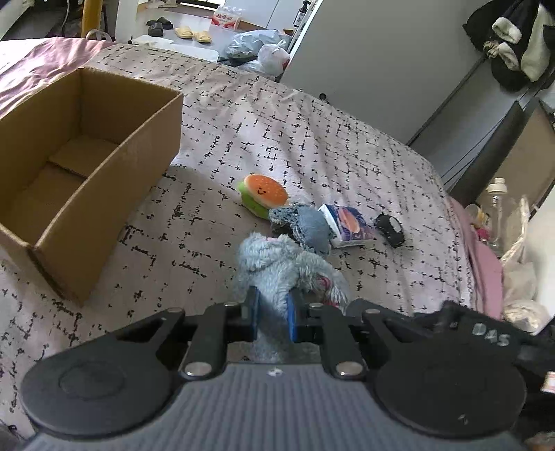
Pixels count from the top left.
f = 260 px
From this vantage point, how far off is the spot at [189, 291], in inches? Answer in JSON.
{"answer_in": 8.1}
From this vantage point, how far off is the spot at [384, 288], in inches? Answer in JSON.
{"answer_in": 11.6}
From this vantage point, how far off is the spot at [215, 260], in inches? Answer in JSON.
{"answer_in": 9.0}
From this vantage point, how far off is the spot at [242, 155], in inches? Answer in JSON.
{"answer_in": 12.9}
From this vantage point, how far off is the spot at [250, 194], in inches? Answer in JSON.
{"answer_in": 10.5}
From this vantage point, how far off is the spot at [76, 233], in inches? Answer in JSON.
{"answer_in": 4.8}
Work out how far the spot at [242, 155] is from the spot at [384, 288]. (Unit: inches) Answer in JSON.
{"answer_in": 9.8}
